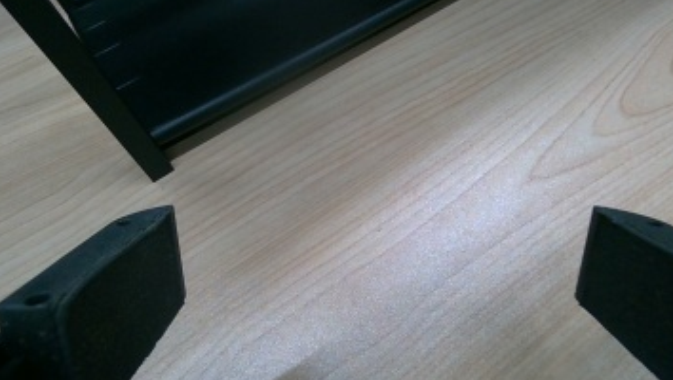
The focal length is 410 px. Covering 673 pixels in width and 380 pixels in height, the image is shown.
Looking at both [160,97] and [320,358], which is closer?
[320,358]

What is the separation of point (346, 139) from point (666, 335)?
102 millimetres

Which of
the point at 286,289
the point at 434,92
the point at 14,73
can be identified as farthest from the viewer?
the point at 14,73

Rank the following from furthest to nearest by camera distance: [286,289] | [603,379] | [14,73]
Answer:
[14,73]
[286,289]
[603,379]

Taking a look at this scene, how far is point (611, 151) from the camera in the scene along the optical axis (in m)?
0.128

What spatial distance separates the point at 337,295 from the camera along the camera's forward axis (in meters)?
0.112

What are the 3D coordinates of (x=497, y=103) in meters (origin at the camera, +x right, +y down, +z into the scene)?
(0.057, -0.031, 0.146)

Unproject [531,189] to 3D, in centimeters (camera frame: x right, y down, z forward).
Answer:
(5.9, 0.0, 12.4)

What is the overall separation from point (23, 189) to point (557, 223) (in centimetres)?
18.2

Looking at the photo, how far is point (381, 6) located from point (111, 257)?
148 millimetres

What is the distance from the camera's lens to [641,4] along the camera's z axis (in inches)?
6.58

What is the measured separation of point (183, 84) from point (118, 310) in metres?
0.116

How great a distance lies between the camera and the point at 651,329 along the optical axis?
68 mm

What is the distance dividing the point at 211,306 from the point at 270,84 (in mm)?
85

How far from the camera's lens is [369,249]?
0.119 m

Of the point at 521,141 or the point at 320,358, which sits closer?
the point at 320,358

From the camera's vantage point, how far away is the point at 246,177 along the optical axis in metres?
0.141

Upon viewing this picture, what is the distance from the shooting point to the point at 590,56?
0.154m

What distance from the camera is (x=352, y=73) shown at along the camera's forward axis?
16.6cm

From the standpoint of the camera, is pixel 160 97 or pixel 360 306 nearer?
pixel 360 306

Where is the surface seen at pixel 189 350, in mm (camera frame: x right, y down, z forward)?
(-39, 43, 108)

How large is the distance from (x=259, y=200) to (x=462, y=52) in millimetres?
100

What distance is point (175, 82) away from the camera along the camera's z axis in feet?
0.531
